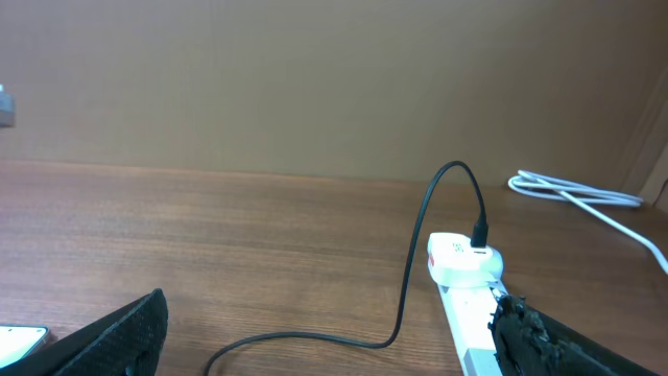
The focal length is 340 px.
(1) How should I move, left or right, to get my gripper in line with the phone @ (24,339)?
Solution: left
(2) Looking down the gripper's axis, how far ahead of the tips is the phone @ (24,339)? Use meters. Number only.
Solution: 0.134
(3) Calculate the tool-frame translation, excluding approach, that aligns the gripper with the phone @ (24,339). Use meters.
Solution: left 0.262 / down 0.167
